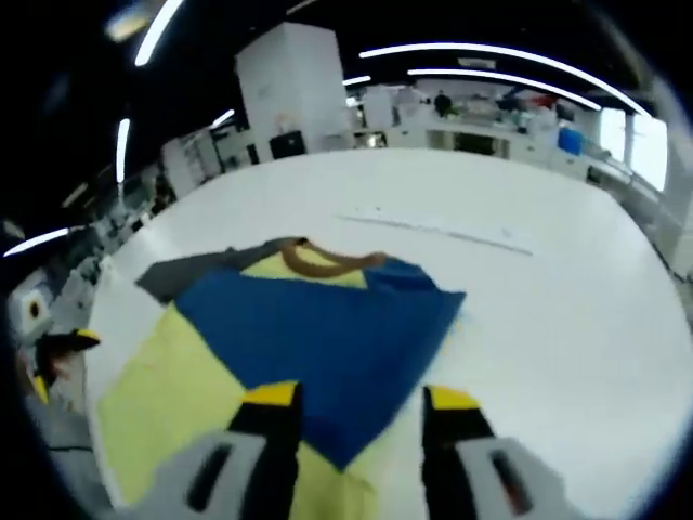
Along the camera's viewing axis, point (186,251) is 38.8 cm out.
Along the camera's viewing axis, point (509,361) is 13.7 cm out.
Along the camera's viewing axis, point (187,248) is 40.3 cm out.
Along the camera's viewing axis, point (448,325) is 16.7 cm out.
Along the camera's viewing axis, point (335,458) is 10.5 cm out.
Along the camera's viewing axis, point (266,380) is 15.4 cm out.
